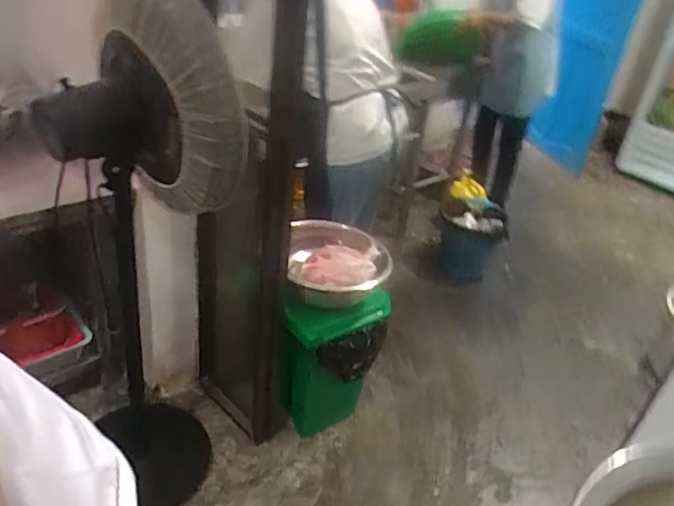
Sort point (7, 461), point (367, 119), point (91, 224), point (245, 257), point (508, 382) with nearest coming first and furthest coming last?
point (7, 461), point (91, 224), point (367, 119), point (245, 257), point (508, 382)

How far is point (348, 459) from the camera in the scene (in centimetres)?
165.3

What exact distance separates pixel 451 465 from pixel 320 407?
43.3cm

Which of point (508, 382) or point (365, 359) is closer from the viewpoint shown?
point (365, 359)

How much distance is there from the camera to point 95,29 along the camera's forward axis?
1.12 meters

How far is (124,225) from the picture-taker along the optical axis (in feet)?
4.26

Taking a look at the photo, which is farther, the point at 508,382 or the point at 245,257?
the point at 508,382

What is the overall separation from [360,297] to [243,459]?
56.8 cm

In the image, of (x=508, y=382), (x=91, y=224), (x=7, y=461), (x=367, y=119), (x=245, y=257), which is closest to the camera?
(x=7, y=461)

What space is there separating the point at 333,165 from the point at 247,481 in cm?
93.0

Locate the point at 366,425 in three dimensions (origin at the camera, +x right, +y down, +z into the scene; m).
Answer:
(0.090, 0.529, 1.754)

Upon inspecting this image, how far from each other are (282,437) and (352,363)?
305 mm

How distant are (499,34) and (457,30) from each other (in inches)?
18.25

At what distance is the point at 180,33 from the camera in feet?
2.68

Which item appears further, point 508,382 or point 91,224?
point 508,382

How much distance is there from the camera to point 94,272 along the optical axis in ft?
4.71

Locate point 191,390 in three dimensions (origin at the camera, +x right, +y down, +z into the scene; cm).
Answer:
(-44.7, 42.2, 175.9)

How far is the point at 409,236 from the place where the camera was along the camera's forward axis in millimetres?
2684

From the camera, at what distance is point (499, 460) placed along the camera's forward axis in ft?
5.64

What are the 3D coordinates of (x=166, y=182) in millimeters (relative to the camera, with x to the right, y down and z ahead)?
(-318, -132, 1070)

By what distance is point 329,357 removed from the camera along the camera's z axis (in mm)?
1536

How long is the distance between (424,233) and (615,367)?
0.98 m

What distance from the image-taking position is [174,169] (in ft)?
3.39
